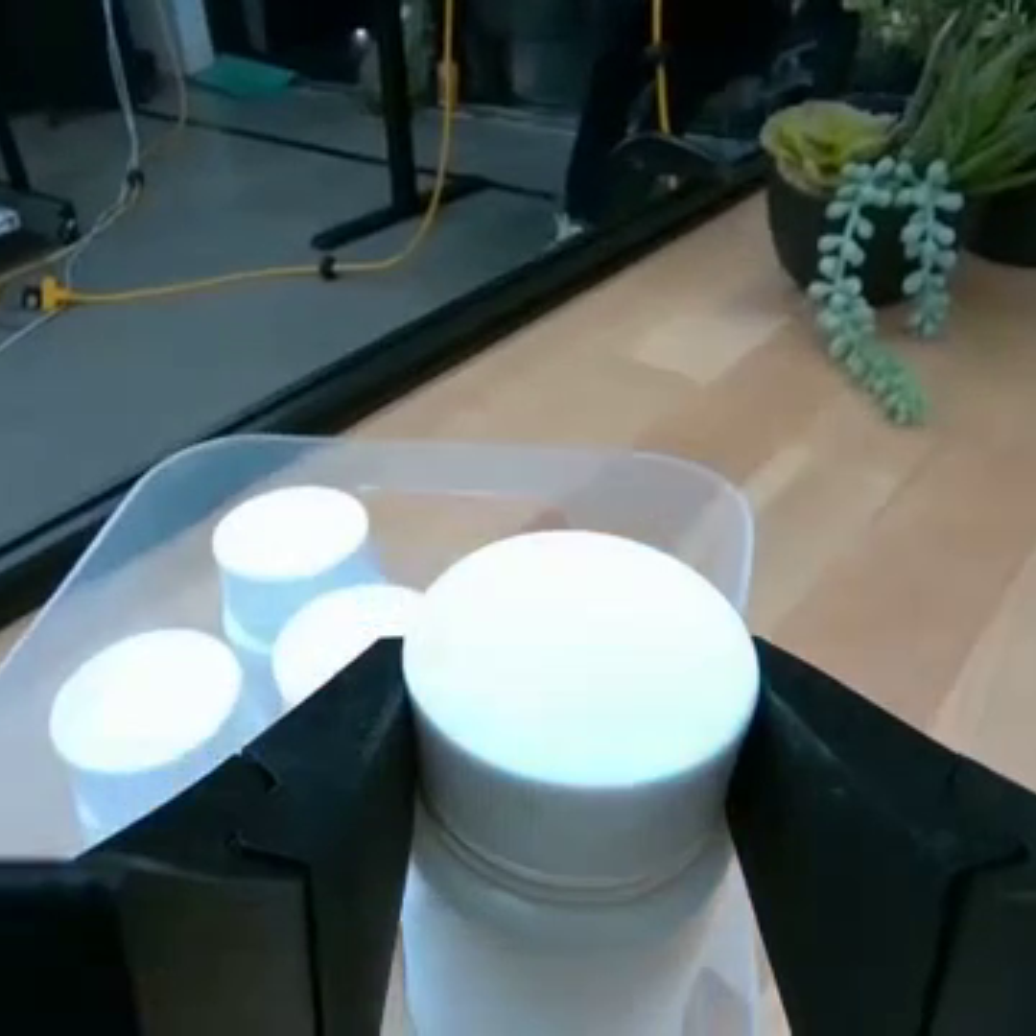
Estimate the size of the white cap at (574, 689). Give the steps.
Actual size ≈ 3.9 cm
Endpoints: (521, 878), (618, 538)
Size in pixels = √((618 − 521)² + (878 − 538)²) = 354 px
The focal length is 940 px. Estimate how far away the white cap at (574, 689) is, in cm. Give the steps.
Depth = focal length × actual size ÷ size in pixels = 940 × 3.9 ÷ 354 = 10.4 cm
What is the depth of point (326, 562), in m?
0.201
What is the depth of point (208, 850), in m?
0.061
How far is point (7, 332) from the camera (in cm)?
250.7
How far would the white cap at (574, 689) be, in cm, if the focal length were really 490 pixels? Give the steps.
Depth = focal length × actual size ÷ size in pixels = 490 × 3.9 ÷ 354 = 5.4 cm
